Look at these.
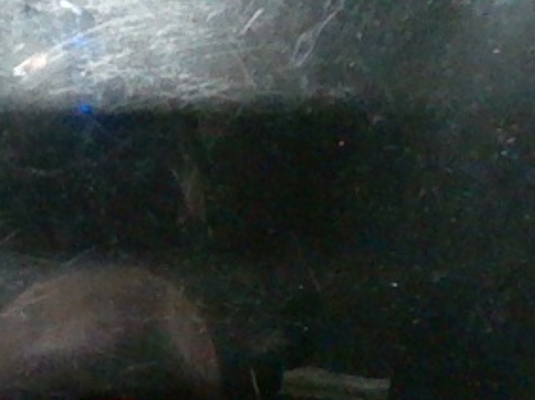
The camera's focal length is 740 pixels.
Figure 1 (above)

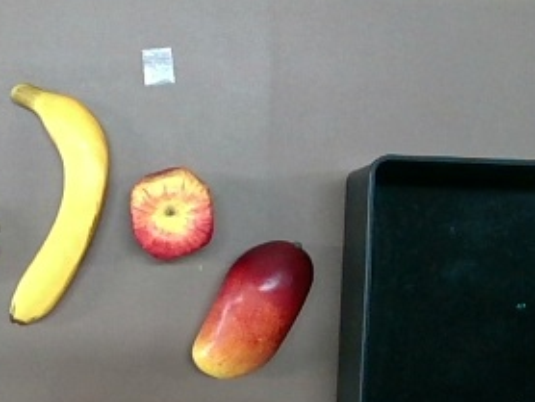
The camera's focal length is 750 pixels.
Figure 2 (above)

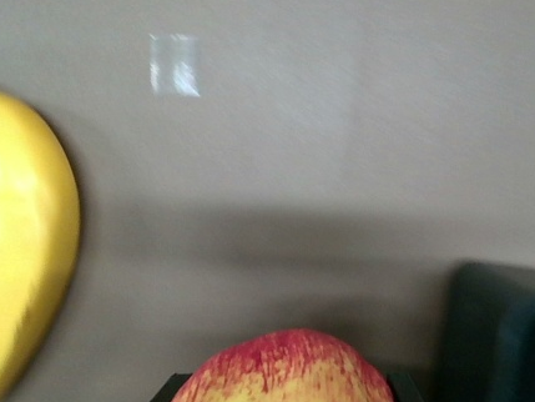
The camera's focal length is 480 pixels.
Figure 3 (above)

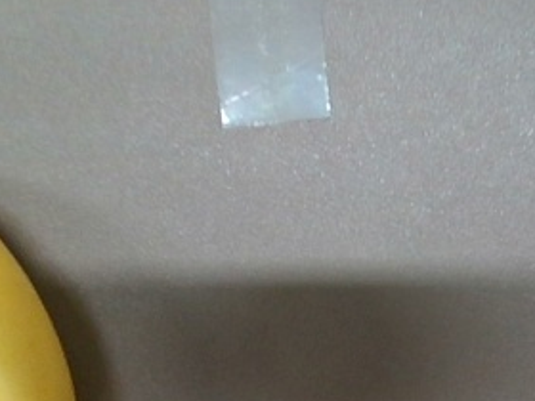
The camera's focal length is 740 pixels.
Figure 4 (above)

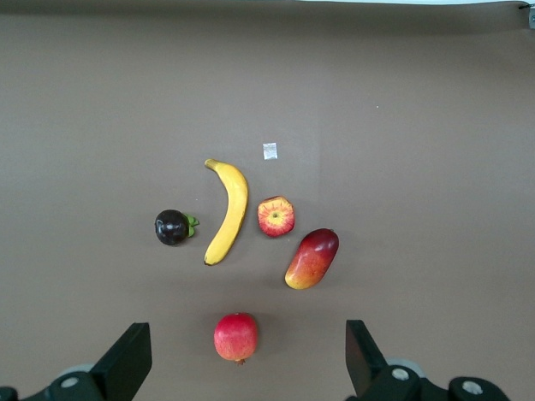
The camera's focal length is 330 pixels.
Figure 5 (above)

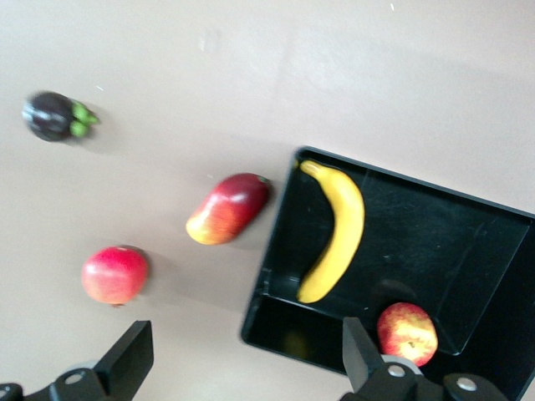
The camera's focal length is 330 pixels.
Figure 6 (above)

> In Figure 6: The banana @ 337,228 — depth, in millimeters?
Depth: 395 mm.
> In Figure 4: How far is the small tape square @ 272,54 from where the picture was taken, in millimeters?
163 mm from the camera.
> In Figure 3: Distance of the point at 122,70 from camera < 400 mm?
Yes
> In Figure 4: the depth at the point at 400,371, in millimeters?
Roughly 159 mm from the viewpoint.
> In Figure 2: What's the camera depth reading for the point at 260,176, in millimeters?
Roughly 617 mm.
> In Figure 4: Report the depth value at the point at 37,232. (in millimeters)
The point at 37,232 sits about 169 mm away.
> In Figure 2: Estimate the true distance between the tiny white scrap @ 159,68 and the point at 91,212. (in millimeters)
Around 132 mm, point to point.
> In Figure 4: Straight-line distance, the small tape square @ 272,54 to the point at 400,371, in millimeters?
Approximately 74 mm.
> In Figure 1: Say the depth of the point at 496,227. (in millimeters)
Maybe 155 mm.
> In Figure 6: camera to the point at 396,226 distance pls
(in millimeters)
Roughly 422 mm from the viewpoint.
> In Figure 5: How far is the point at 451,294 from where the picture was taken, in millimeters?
Somewhere near 609 mm.
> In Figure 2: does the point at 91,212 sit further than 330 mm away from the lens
Yes
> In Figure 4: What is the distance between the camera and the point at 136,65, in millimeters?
The camera is 167 mm from the point at 136,65.
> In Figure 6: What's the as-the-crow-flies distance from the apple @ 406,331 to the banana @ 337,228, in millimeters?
I get 151 mm.
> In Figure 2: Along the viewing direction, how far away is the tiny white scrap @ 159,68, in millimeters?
Roughly 601 mm.
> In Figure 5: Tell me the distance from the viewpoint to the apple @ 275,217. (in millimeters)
It's roughly 555 mm from the lens.
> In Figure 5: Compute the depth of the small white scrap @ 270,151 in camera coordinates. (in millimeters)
612 mm or so.
